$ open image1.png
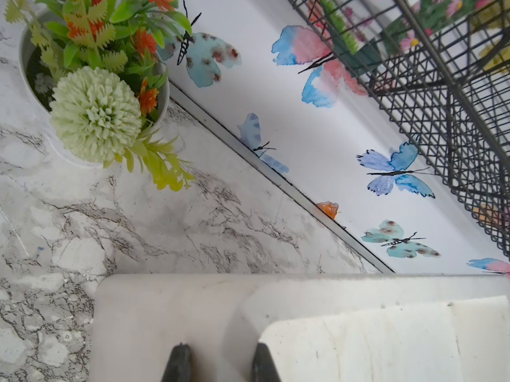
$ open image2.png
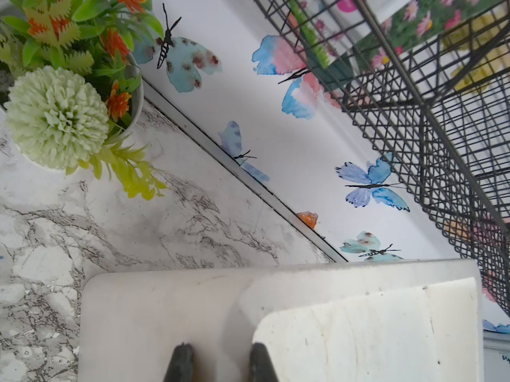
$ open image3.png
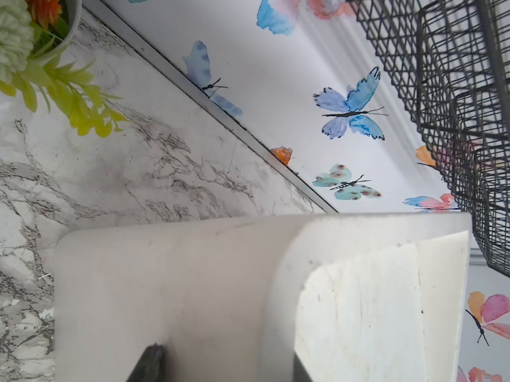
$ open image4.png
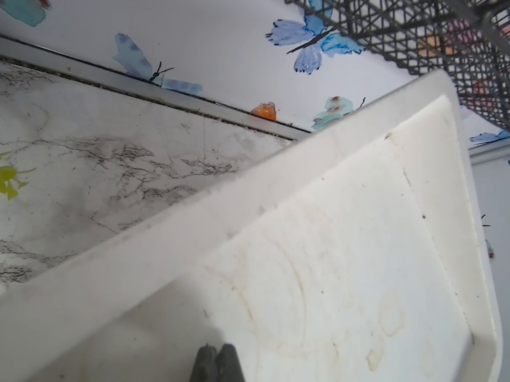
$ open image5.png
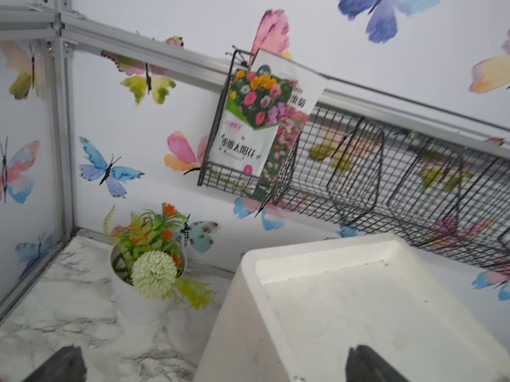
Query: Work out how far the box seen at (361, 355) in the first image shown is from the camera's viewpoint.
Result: 0.173 m.
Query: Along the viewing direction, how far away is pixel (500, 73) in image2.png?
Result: 0.295 m, roughly.
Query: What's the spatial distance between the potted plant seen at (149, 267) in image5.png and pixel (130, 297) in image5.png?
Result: I'd say 0.080 m.
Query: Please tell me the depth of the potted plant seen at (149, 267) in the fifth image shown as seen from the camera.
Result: About 0.347 m from the camera.
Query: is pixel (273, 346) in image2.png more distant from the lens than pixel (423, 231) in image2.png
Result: No.
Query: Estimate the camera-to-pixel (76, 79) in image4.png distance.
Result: 0.270 m or so.
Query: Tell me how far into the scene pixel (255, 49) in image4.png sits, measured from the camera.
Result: I'd say 0.312 m.
